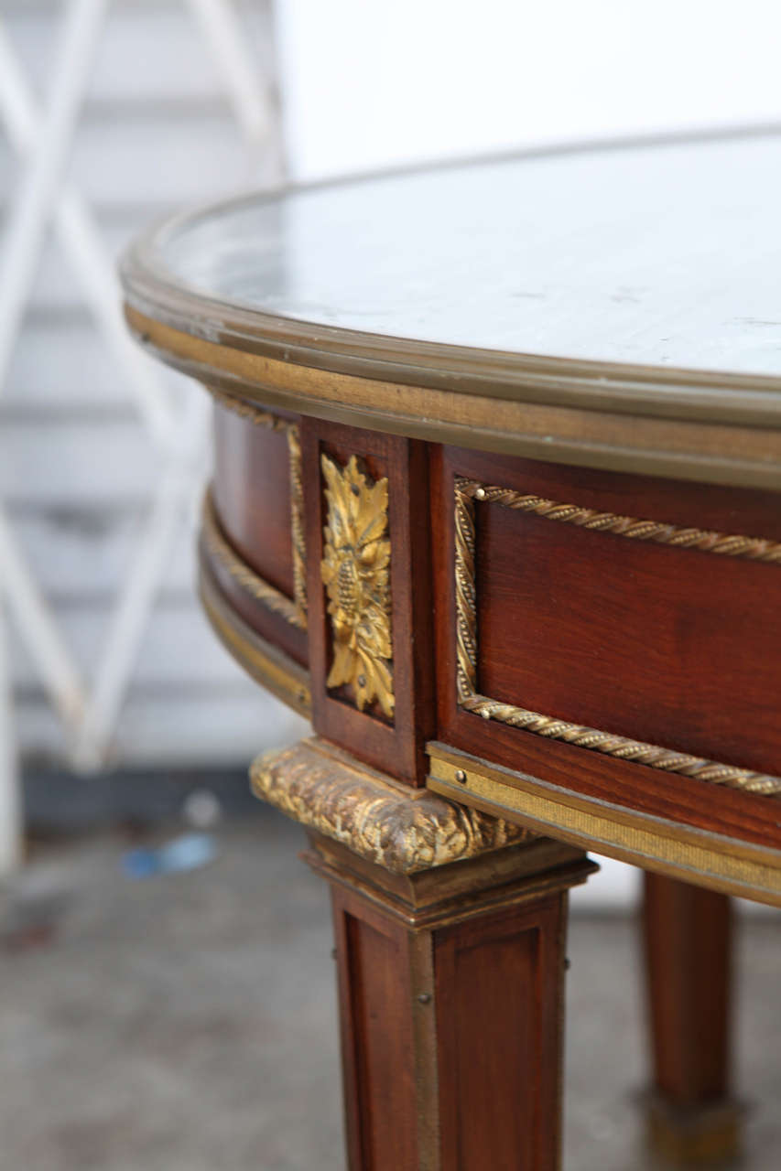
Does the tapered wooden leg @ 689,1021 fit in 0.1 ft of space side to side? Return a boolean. false
